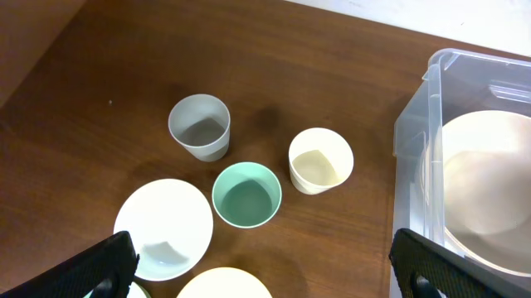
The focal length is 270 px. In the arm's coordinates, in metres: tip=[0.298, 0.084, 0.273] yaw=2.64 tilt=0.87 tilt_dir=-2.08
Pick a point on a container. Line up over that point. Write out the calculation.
Container: at (474, 82)
Going straight down, the gripper lands at: (263, 261)
Error right in the picture ≈ 0.267 m
Error up in the picture ≈ 0.209 m
Picture right, in the arm's axes = (cos(yaw), sin(yaw)) = (cos(2.64), sin(2.64)) = (-0.877, 0.481)
Picture up, in the arm's axes = (-sin(yaw), cos(yaw)) = (-0.481, -0.877)
Move = error right × picture right + error up × picture up = 0.267 × (-0.877, 0.481) + 0.209 × (-0.481, -0.877) = (-0.335, -0.055) m
Target = tip + move = (0.298, 0.084) + (-0.335, -0.055) = (-0.037, 0.029) m
Length of the move = √((-0.335)² + (-0.055)²) = 0.339 m
Lined up before moving (within 0.02 m)? 0.339 ≥ 0.02, so no
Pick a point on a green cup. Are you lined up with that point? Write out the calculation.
Green cup: at (246, 190)
Going straight down, the gripper lands at: (263, 261)
Error right in the picture ≈ -0.025 m
Error up in the picture ≈ 0.092 m
Picture right, in the arm's axes = (cos(yaw), sin(yaw)) = (cos(2.64), sin(2.64)) = (-0.877, 0.481)
Picture up, in the arm's axes = (-sin(yaw), cos(yaw)) = (-0.481, -0.877)
Move = error right × picture right + error up × picture up = -0.025 × (-0.877, 0.481) + 0.092 × (-0.481, -0.877) = (-0.022, -0.093) m
Target = tip + move = (0.298, 0.084) + (-0.022, -0.093) = (0.276, -0.009) m
Length of the move = √((-0.022)² + (-0.093)²) = 0.096 m
Lined up (within 0.02 m)? 0.096 ≥ 0.02, so no
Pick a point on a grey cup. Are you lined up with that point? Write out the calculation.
Grey cup: at (200, 116)
Going straight down, the gripper lands at: (263, 261)
Error right in the picture ≈ -0.093 m
Error up in the picture ≈ 0.193 m
Picture right, in the arm's axes = (cos(yaw), sin(yaw)) = (cos(2.64), sin(2.64)) = (-0.877, 0.481)
Picture up, in the arm's axes = (-sin(yaw), cos(yaw)) = (-0.481, -0.877)
Move = error right × picture right + error up × picture up = -0.093 × (-0.877, 0.481) + 0.193 × (-0.481, -0.877) = (-0.011, -0.214) m
Target = tip + move = (0.298, 0.084) + (-0.011, -0.214) = (0.287, -0.130) m
Length of the move = √((-0.011)² + (-0.214)²) = 0.214 m
Lined up (within 0.02 m)? 0.214 ≥ 0.02, so no
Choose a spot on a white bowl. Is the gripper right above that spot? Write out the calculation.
White bowl: at (164, 215)
Going straight down, the gripper lands at: (263, 261)
Error right in the picture ≈ -0.138 m
Error up in the picture ≈ 0.058 m
Picture right, in the arm's axes = (cos(yaw), sin(yaw)) = (cos(2.64), sin(2.64)) = (-0.877, 0.481)
Picture up, in the arm's axes = (-sin(yaw), cos(yaw)) = (-0.481, -0.877)
Move = error right × picture right + error up × picture up = -0.138 × (-0.877, 0.481) + 0.058 × (-0.481, -0.877) = (0.093, -0.117) m
Target = tip + move = (0.298, 0.084) + (0.093, -0.117) = (0.391, -0.033) m
Length of the move = √(0.093² + (-0.117)²) = 0.149 m
Lined up (within 0.02 m)? 0.149 ≥ 0.02, so no
